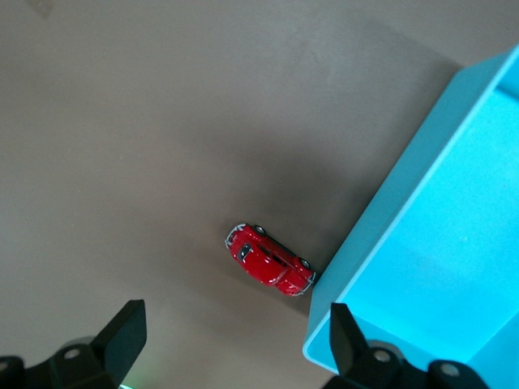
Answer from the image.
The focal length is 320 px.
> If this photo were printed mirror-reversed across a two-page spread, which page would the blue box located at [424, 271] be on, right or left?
left
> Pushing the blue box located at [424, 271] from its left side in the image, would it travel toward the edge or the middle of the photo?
the edge
